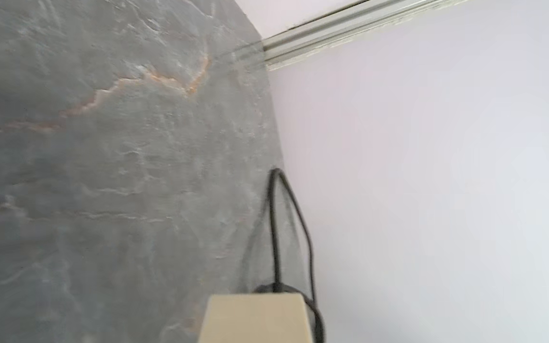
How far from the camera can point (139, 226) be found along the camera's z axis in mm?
164

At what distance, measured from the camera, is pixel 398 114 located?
0.541 metres

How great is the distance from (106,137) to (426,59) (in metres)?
0.523

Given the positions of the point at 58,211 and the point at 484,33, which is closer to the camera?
the point at 58,211

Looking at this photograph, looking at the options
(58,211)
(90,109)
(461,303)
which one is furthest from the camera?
(461,303)

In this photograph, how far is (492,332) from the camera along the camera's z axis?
48.6 cm

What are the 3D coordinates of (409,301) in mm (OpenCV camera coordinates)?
(210, 191, 513)

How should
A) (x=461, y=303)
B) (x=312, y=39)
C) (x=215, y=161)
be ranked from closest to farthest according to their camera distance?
(x=215, y=161), (x=461, y=303), (x=312, y=39)

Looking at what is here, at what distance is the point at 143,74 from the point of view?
195mm

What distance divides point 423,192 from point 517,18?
275 mm

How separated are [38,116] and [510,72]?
1.961 ft

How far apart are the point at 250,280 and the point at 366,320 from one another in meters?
0.321

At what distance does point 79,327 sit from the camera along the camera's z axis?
119mm

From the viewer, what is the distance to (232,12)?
1.301 feet

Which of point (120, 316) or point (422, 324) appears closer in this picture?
point (120, 316)

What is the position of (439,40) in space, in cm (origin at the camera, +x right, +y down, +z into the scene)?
(25.8, -19.1, 53.7)

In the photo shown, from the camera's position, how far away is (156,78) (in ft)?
0.685

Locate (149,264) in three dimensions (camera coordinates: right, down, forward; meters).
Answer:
(-0.066, 0.046, 0.165)

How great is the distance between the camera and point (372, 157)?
1.785 ft

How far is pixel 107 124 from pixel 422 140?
1.600ft

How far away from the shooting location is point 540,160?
49.1 cm

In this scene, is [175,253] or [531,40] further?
[531,40]

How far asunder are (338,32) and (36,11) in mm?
497
